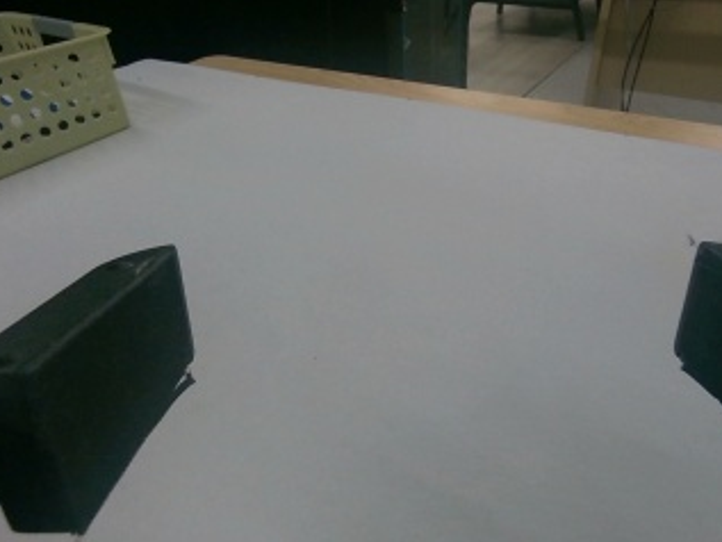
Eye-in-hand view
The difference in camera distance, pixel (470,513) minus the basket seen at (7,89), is -22.9 cm.
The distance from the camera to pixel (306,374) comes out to 22.3 cm.
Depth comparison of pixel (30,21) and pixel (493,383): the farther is pixel (30,21).
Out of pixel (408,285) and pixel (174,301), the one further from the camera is pixel (408,285).
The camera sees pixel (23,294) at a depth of 28.8 cm.
